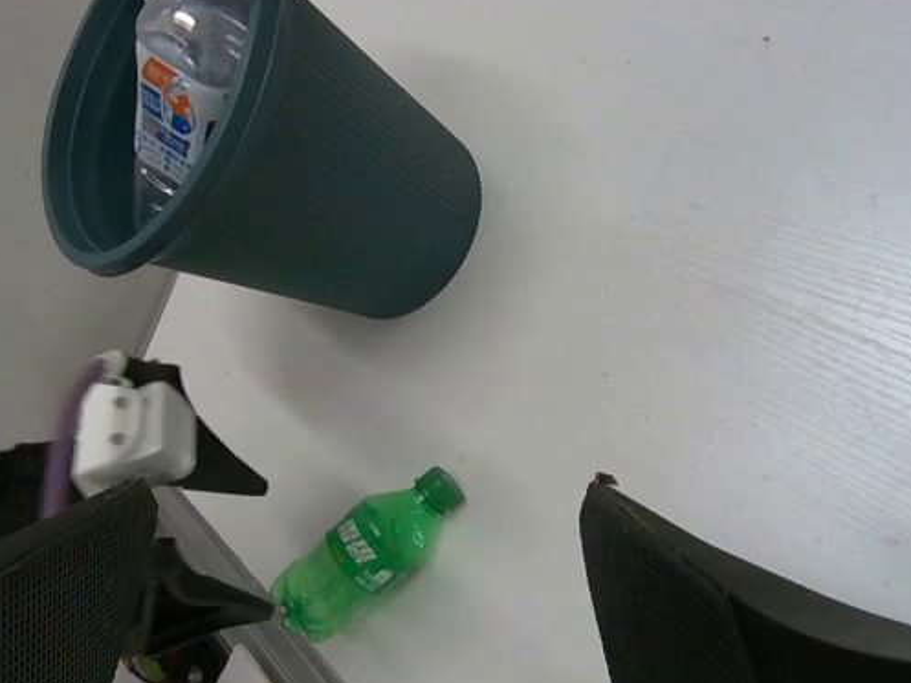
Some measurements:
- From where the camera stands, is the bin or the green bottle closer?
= bin
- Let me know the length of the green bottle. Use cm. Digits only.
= 16.4
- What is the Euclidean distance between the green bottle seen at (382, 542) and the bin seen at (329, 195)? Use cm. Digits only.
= 23.6
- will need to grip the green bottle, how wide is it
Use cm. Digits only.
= 5.9
